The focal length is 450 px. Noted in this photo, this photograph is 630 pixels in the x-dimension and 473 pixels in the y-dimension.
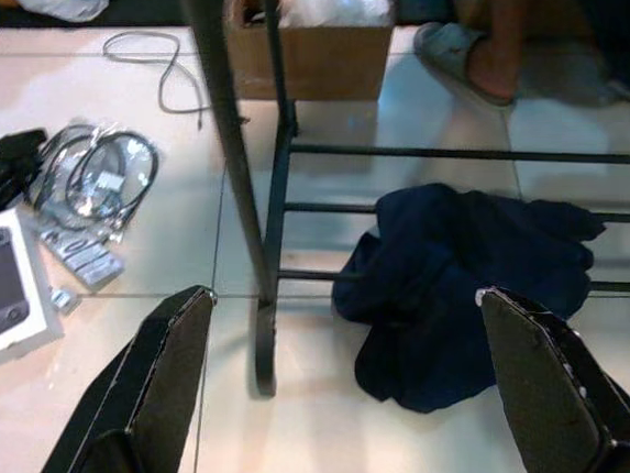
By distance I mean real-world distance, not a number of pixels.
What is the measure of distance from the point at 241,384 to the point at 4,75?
837 mm

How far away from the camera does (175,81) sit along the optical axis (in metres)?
0.968

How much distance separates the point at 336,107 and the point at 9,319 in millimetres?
695

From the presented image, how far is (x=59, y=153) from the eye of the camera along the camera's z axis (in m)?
0.868

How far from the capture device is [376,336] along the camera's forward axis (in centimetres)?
72.3

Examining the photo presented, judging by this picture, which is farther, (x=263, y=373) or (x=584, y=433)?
(x=263, y=373)

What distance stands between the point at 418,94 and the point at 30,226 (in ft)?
2.588

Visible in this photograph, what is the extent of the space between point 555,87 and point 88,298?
1.010 m

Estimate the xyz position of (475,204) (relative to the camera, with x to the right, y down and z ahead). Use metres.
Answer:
(0.243, -0.048, 0.683)

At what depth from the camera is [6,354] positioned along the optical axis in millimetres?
710

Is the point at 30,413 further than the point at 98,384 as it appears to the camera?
Yes

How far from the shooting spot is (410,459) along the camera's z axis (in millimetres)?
663

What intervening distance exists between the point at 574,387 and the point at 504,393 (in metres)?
0.030

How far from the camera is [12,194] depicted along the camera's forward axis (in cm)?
82.3

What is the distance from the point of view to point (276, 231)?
676 millimetres

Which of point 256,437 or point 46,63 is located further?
point 46,63

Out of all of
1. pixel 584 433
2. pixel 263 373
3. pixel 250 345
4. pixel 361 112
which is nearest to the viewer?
pixel 584 433

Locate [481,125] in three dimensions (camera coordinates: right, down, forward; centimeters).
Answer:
(33.5, -22.2, 91.0)

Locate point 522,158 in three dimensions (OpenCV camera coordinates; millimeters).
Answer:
(344, -128, 746)

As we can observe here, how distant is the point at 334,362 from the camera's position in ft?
2.378

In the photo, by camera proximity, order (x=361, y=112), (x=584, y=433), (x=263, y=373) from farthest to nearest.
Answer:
1. (x=361, y=112)
2. (x=263, y=373)
3. (x=584, y=433)

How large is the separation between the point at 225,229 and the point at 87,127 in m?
0.367

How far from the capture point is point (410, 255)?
2.099ft
